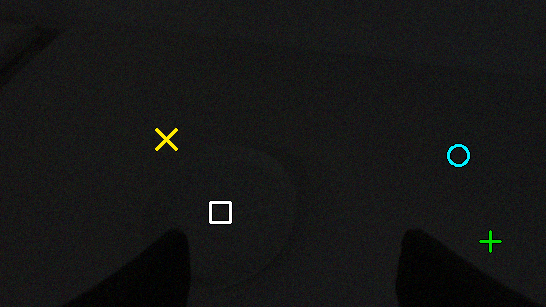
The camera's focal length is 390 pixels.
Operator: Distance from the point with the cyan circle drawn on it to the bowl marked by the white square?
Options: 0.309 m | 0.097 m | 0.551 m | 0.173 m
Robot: 0.309 m
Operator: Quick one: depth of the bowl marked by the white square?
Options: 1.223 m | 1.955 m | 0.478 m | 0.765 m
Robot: 0.478 m
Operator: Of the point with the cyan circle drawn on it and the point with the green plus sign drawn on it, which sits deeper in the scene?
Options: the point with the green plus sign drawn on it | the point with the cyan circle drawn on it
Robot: the point with the cyan circle drawn on it
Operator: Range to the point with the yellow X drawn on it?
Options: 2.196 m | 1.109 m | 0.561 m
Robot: 0.561 m
